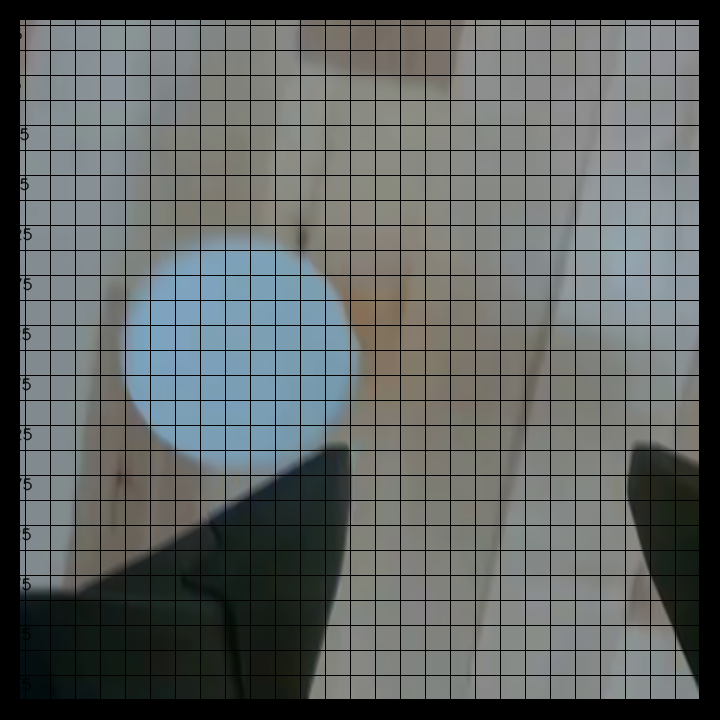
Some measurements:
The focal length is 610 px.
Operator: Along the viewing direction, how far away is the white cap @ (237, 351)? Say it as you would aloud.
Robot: one hundred eighteen millimetres
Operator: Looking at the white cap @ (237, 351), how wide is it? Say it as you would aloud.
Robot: forty-six millimetres
